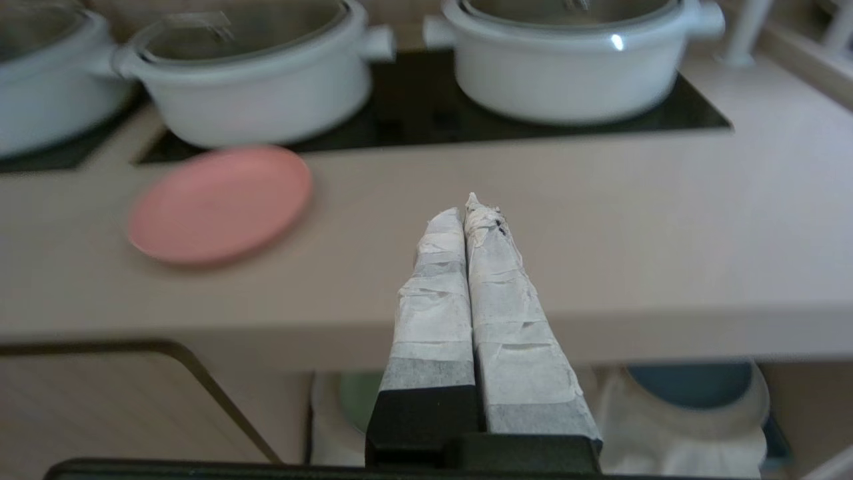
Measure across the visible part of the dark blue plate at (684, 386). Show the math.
Physical size ≈ 15.9 cm
Endpoints: (644, 388), (750, 384)
Size in the image = sqrt((750 - 644)^2 + (388 - 384)^2) = 106 px
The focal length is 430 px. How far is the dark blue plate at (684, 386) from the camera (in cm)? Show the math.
Depth = focal length * physical size / size in the image = 430 * 15.9 / 106 = 64.5 cm
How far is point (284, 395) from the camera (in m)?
0.636
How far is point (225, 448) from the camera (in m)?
0.522
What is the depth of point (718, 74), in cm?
60.7
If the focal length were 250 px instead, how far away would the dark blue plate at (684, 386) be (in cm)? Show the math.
Depth = focal length * physical size / size in the image = 250 * 15.9 / 106 = 37.5 cm
